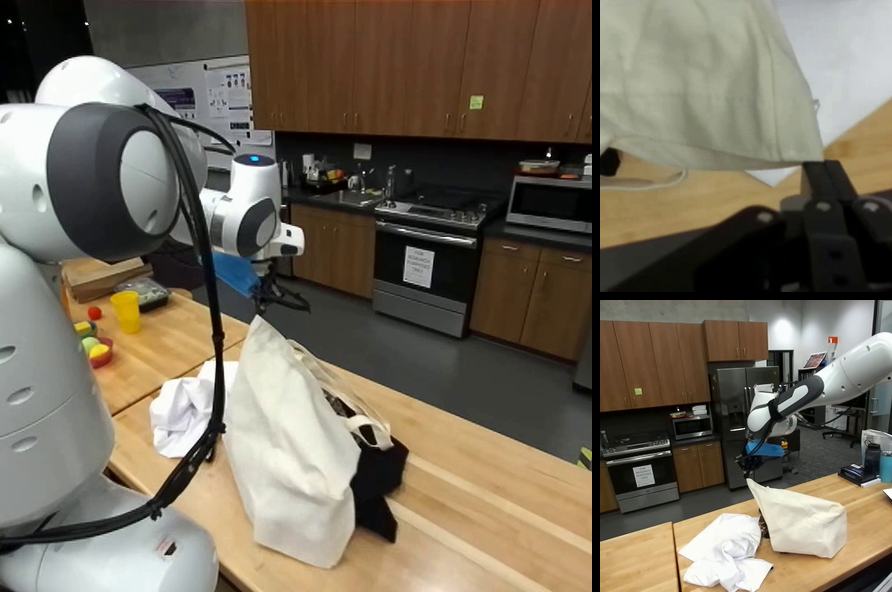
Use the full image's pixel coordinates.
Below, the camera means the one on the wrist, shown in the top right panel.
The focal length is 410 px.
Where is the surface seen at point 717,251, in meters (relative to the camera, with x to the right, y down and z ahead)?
(-0.007, 0.027, 0.105)

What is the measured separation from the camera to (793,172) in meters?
0.535

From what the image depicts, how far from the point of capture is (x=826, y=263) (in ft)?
0.310

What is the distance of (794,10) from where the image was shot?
1.357ft

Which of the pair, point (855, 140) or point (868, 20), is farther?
point (855, 140)

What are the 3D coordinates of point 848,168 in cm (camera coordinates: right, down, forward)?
(13.9, 3.1, 55.3)

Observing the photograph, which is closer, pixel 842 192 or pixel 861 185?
pixel 842 192

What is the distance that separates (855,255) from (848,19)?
0.377m

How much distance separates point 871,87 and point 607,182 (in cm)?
31.9

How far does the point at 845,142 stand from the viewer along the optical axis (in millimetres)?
532

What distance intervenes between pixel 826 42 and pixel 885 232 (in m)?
0.348

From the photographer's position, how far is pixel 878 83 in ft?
1.530

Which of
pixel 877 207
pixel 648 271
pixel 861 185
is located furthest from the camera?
pixel 861 185

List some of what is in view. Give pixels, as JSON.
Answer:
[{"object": "cream cloth bag", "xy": [645, 61]}]

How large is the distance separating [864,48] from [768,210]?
36.7 centimetres

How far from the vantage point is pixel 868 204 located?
0.129m

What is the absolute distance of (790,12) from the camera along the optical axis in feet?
1.357

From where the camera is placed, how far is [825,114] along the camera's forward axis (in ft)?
1.531
